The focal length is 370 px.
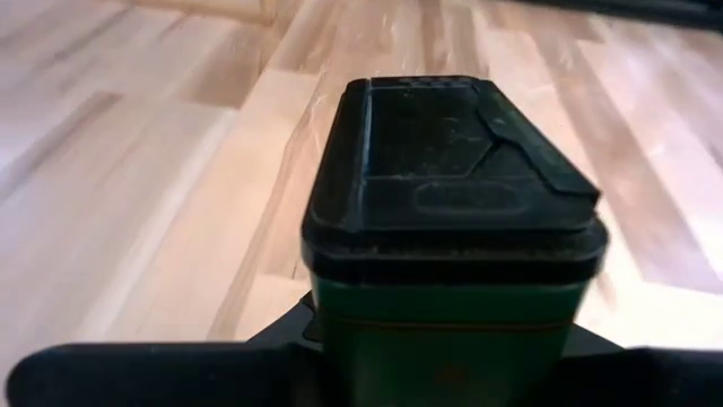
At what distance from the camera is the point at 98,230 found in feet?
0.528

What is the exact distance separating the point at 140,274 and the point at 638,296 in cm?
22.0

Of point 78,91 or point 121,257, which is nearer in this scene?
point 121,257

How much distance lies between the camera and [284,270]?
0.516 ft

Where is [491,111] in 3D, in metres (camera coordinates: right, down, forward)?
(0.025, -0.019, 0.071)

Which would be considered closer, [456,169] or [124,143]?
[456,169]

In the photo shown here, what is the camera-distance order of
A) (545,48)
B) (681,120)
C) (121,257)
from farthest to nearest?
1. (545,48)
2. (681,120)
3. (121,257)

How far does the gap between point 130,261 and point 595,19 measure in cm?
49.3

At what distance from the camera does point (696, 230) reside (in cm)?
20.1

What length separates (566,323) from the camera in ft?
0.162

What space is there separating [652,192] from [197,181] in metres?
0.260

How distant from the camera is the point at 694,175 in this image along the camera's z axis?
0.766 feet

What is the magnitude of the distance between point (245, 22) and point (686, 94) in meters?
0.377

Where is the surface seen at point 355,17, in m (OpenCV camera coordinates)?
(-0.009, -0.175, 0.335)

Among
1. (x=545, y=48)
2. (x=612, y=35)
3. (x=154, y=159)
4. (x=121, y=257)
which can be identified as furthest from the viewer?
(x=612, y=35)

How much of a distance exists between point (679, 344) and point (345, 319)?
176 mm

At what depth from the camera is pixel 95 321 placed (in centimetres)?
13.5

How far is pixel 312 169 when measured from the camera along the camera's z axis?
200mm

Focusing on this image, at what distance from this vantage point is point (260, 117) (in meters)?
0.225

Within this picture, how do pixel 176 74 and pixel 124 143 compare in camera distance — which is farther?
pixel 176 74

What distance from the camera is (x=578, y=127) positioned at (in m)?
0.256

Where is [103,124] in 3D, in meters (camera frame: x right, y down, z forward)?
(-0.148, -0.047, 0.206)

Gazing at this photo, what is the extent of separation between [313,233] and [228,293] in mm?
115
